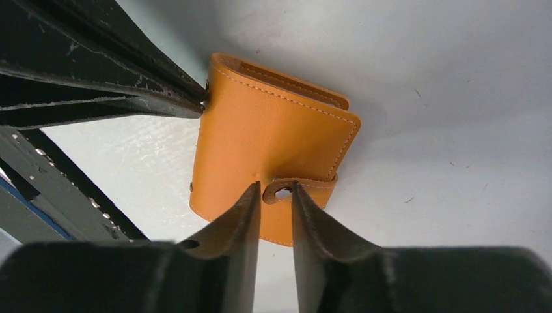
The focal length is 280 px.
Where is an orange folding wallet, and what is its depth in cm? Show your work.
Position in the image: (278, 127)
Endpoints: (199, 131), (336, 177)
Span in pixels = √((336 - 199)² + (177 - 131)²) = 145 px
Actual span ≈ 7.8 cm
Depth = focal length × actual span / span in pixels = 280 × 7.8 / 145 = 15.1 cm
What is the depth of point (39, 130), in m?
0.191
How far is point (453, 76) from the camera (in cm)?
13.0
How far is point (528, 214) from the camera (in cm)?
16.7
